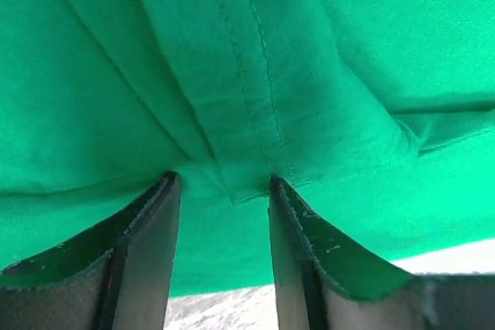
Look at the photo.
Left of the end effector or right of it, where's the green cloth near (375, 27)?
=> right
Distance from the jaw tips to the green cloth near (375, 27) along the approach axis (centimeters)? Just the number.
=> 3.1
